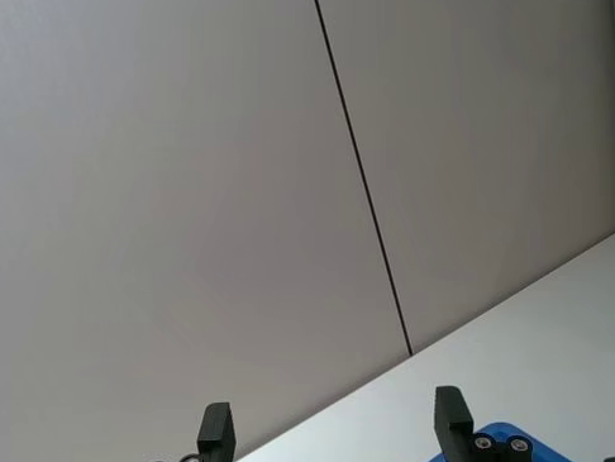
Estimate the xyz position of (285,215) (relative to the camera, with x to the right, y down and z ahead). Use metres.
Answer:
(-0.023, -0.015, 0.512)

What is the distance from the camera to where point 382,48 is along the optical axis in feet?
1.754

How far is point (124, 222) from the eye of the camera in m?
0.441

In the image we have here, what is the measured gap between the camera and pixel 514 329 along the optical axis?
586 millimetres

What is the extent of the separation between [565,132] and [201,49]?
49.2 centimetres

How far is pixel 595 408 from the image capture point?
43.5 centimetres

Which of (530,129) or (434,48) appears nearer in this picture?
(434,48)

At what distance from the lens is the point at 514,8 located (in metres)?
0.598

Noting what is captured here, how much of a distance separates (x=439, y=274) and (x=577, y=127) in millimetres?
290

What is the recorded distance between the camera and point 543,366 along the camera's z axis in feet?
1.669

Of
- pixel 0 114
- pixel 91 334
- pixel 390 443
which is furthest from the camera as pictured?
pixel 390 443

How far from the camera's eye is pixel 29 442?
16.69 inches

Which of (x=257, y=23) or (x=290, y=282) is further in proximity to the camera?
(x=290, y=282)

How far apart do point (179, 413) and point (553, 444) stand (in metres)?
0.341

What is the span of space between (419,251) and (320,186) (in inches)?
6.11

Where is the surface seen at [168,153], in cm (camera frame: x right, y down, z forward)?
(-12.5, -6.9, 45.3)

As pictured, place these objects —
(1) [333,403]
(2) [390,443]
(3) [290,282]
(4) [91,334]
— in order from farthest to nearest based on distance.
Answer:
(1) [333,403], (3) [290,282], (2) [390,443], (4) [91,334]

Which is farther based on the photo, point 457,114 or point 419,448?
point 457,114

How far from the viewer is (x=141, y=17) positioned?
43.0cm

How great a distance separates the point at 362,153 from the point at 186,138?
0.623 ft

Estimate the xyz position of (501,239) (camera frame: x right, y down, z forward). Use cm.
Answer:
(25.5, 1.2, 64.9)

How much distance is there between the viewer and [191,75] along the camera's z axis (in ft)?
1.490

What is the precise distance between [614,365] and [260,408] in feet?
1.181
